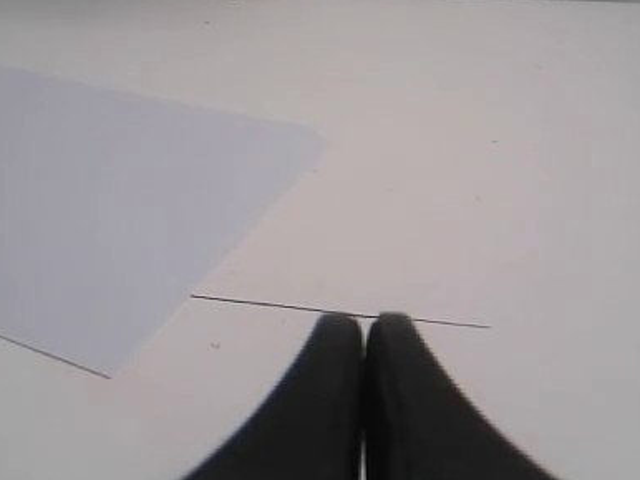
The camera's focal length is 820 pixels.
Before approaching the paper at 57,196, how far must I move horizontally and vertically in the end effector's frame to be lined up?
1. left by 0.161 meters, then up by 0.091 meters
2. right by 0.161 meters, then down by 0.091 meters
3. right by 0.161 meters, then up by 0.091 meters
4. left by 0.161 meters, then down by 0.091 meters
4. left by 0.161 meters, then down by 0.091 meters
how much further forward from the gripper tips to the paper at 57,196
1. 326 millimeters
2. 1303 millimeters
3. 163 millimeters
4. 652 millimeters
1. 326 millimeters
